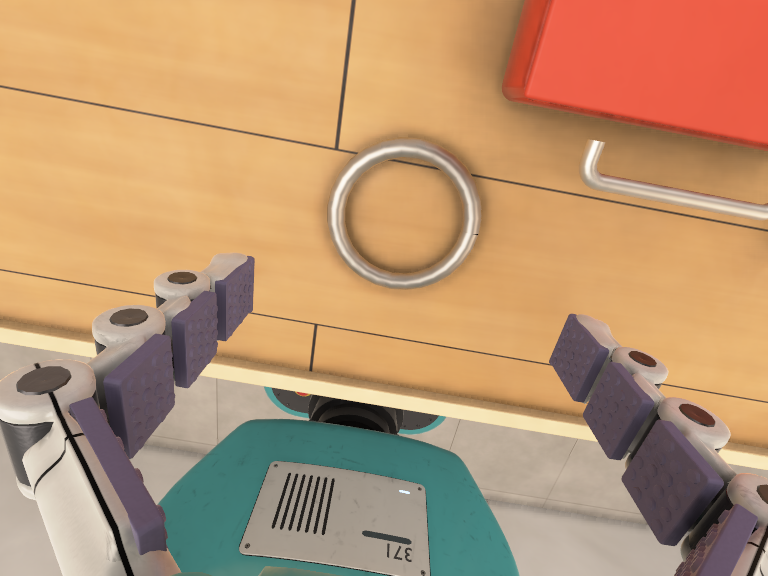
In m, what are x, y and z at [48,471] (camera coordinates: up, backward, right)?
(-0.030, -0.065, -0.056)

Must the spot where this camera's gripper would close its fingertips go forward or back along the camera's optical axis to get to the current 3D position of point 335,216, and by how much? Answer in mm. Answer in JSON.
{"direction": "forward", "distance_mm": 107}

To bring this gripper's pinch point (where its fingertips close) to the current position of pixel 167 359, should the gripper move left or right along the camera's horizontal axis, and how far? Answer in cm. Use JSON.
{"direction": "left", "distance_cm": 6.0}

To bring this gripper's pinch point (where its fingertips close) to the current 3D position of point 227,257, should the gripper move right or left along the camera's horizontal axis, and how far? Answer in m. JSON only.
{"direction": "left", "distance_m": 0.062}

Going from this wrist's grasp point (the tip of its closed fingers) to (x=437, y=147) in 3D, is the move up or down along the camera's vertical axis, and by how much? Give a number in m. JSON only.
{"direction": "up", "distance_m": 0.093}

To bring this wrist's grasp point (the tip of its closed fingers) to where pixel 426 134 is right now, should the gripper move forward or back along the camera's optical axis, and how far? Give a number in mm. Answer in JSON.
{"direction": "forward", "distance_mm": 95}

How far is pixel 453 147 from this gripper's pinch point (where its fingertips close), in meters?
0.141

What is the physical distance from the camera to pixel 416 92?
23.4 centimetres

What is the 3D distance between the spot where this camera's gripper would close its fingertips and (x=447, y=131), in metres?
0.143

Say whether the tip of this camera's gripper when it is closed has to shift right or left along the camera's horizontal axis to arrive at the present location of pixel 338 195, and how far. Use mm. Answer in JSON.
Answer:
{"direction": "left", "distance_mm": 38}

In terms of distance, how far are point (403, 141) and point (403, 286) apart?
0.312 feet

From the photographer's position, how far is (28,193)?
0.271 m

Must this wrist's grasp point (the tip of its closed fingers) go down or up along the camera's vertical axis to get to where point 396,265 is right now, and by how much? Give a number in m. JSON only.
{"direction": "up", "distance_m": 0.025}

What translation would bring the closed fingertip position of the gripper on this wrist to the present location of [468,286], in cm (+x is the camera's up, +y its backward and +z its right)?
(1.0, -13.7, 5.2)

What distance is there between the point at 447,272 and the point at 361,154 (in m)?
0.095

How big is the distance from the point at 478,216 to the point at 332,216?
0.094 metres

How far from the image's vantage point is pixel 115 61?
0.234m

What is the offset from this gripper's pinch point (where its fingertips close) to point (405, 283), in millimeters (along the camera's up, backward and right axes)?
(12, -125, 6)

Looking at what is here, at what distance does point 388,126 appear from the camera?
24.3 cm

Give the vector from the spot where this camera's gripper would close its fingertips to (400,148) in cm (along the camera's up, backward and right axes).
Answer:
(9.2, -8.8, 0.1)
